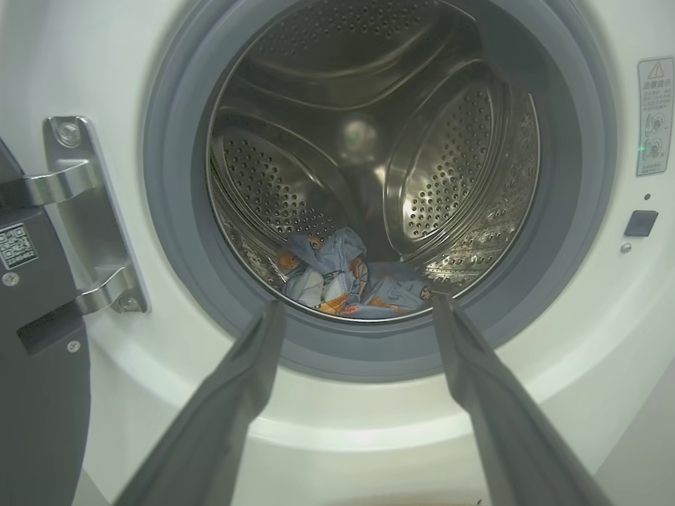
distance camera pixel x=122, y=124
0.203 m
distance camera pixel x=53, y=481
0.216 m
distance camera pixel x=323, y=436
0.338 m
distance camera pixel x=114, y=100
0.196 m
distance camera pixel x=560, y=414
0.323 m
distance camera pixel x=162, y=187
0.220 m
